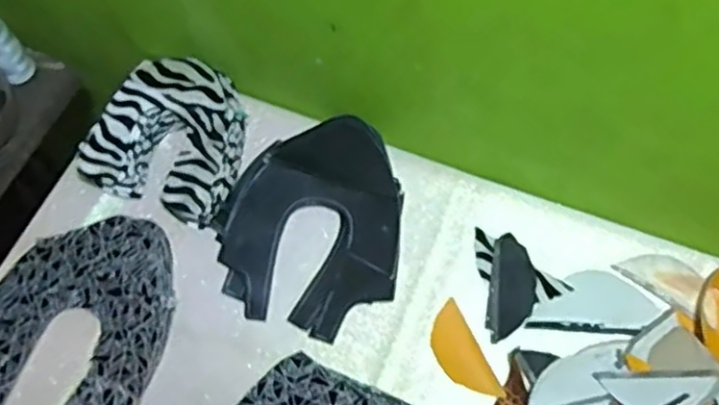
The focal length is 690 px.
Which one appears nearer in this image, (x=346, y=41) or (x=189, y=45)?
(x=346, y=41)

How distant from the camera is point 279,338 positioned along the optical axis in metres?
0.70

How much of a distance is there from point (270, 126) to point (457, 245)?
0.841ft

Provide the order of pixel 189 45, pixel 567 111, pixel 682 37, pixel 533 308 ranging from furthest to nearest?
pixel 189 45
pixel 533 308
pixel 567 111
pixel 682 37

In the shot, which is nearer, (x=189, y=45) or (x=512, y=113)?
(x=512, y=113)

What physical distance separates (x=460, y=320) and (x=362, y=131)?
0.23 meters

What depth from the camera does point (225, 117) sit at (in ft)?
2.44

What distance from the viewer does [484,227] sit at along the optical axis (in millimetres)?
745

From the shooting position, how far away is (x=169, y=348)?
2.244 feet

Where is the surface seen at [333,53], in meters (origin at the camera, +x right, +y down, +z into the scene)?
(-0.027, -0.149, 0.693)

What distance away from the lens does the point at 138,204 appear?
762 millimetres

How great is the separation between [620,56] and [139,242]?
0.48 meters

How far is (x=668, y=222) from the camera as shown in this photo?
2.363 ft

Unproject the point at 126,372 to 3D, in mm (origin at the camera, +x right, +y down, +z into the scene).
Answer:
(-228, 166, 664)

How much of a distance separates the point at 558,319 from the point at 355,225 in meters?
0.23

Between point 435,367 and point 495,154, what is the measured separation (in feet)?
0.77

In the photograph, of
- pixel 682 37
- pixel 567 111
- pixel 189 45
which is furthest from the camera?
pixel 189 45

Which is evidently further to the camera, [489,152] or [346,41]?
[489,152]

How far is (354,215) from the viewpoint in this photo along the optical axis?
29.15 inches

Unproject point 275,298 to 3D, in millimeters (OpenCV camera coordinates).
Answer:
(-87, 99, 712)

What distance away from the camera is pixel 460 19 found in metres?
0.58

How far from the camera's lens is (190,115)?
0.74m

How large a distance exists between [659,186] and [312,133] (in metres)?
0.36
